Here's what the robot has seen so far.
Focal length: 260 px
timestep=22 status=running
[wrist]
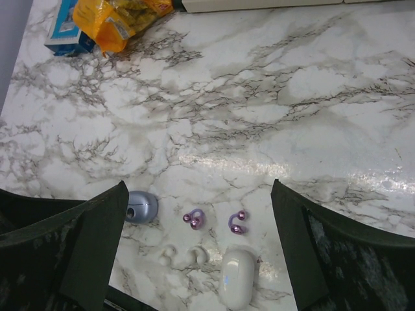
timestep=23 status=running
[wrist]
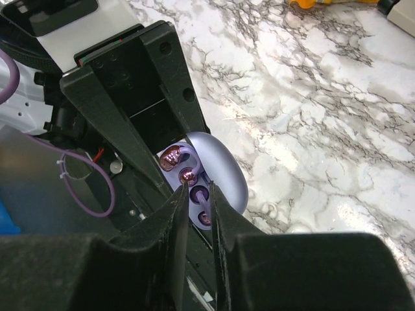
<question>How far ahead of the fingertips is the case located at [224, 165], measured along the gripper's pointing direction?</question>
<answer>0.5 inches</answer>
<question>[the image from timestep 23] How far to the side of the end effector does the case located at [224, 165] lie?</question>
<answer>Right by 0.6 inches</answer>
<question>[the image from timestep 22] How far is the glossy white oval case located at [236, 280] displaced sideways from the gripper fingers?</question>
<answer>Right by 1.5 inches</answer>
